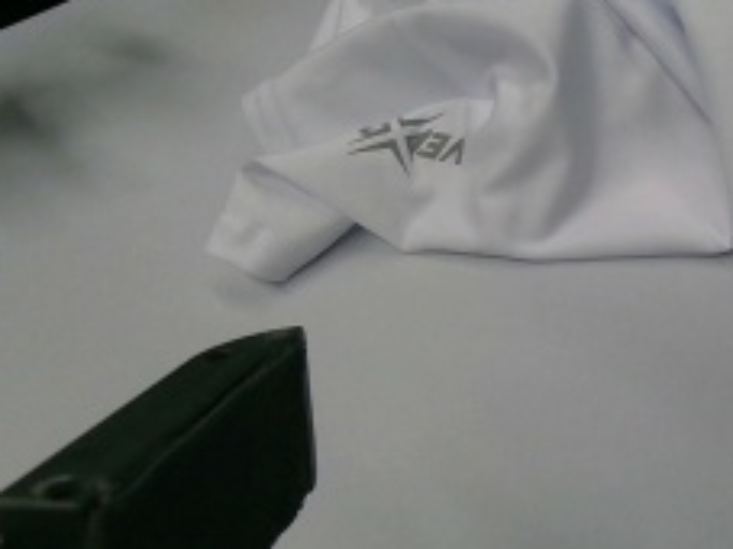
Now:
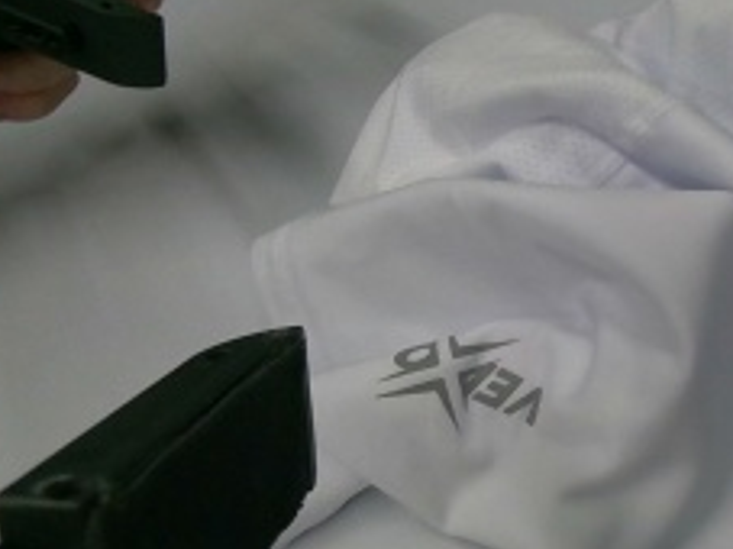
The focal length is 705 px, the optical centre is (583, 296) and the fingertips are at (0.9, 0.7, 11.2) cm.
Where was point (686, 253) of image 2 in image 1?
[549, 19]
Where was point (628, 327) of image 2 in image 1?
[516, 78]
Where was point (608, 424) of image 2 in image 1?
[508, 135]
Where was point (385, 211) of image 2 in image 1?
[346, 42]
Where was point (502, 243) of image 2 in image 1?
[429, 48]
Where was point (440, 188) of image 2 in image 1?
[385, 18]
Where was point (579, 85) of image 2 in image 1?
out of view
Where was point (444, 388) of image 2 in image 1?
[396, 146]
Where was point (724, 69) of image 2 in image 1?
out of view
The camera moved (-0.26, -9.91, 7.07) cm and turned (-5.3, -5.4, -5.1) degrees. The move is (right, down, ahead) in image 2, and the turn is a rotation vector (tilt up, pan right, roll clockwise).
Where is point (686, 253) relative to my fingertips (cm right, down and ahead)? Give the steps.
In image 1: (549, 19)
Lens distortion: small
With the camera's turn undone = (549, 19) rotated by (5.3, 5.4, 5.1) degrees = (644, -59)
Parallax in y = -59 − 253 = -312 px
Pixels from centre = -59 − 296 = -355 px
Depth = (focal length × move down − pixels from centre × move ahead) ÷ parallax = (705 × (-9.91) − (-355) × 7.07) ÷ (-312) = (-6986.55 − (-2509.85)) ÷ (-312) = -4476.7 ÷ (-312) = 14.3 cm
Right of the camera = (x − centre x) × depth ÷ focal length = (686 − 583) × 14.3 ÷ 705 = 2.1 cm
Down from the camera = (y − centre y) × depth ÷ focal length = (253 − 296) × 14.3 ÷ 705 = -0.9 cm
Offset = (right, down, depth) − fingertips = (2.1, -0.9, 14.3) − (0.9, 0.7, 11.2) = (1.2, -1.6, 3.1) cm
Would closing now pinch that exact spot? no
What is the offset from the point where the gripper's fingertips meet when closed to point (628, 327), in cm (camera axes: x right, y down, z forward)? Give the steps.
In image 1: (516, 78)
Lens distortion: small
With the camera's turn undone = (516, 78) rotated by (5.3, 5.4, 5.1) degrees = (605, 3)
Parallax in y = 3 − 327 = -324 px
Pixels from centre = 3 − 296 = -293 px
Depth = (focal length × move down − pixels from centre × move ahead) ÷ parallax = (705 × (-9.91) − (-293) × 7.07) ÷ (-324) = (-6986.55 − (-2071.51)) ÷ (-324) = -4915.04 ÷ (-324) = 15.2 cm
Right of the camera = (x − centre x) × depth ÷ focal length = (628 − 583) × 15.2 ÷ 705 = 1.0 cm
Down from the camera = (y − centre y) × depth ÷ focal length = (327 − 296) × 15.2 ÷ 705 = 0.7 cm
Offset = (right, down, depth) − fingertips = (1.0, 0.7, 15.2) − (0.9, 0.7, 11.2) = (0.1, 0.0, 4.0) cm
Would closing now pinch that exact spot? no
